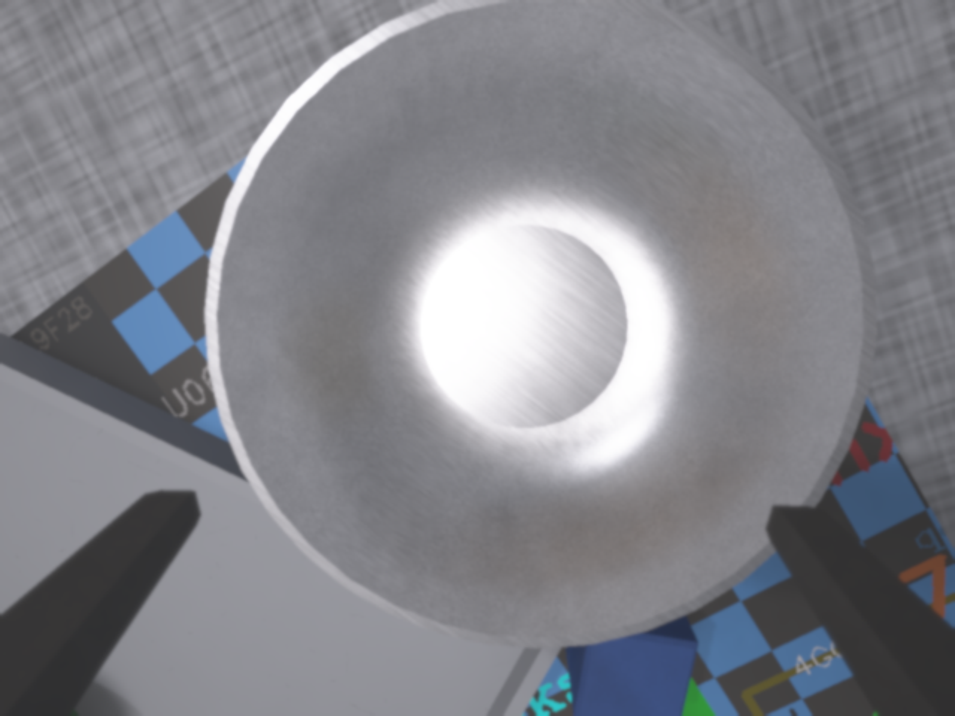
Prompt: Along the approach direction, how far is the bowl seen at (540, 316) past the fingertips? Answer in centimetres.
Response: 9.9 cm

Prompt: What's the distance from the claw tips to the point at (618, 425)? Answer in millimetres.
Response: 105 mm

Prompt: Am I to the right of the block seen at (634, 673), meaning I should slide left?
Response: no

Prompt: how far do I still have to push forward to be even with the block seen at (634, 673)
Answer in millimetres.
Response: 44 mm

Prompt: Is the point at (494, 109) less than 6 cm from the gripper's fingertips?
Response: no

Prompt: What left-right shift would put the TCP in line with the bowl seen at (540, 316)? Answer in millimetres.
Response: right: 18 mm

